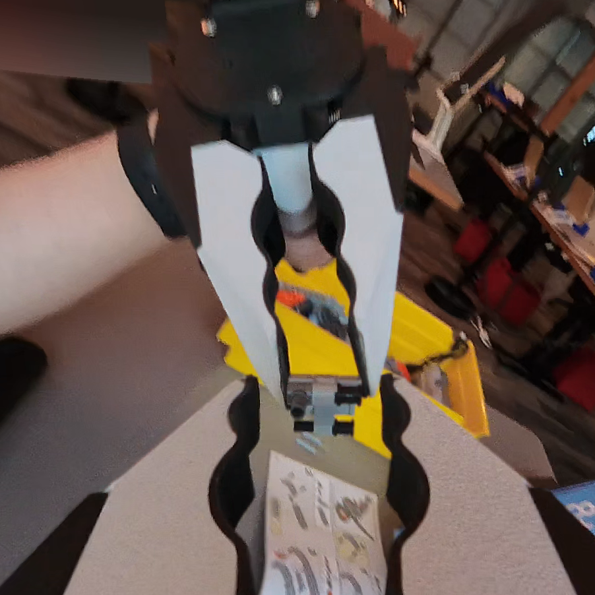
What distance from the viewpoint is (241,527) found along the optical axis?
1.317 ft

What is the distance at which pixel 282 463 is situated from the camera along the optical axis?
0.488 m

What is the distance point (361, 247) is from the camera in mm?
190

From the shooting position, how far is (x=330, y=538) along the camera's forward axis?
1.404 feet

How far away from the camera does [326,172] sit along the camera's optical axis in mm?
205

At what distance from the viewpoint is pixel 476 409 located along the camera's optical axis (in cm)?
58.2

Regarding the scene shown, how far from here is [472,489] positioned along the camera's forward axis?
8.6cm

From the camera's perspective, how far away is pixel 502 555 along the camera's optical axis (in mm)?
72

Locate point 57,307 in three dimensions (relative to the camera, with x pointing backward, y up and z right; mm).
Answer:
(-351, -10, -148)

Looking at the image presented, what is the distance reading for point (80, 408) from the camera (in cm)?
42.5
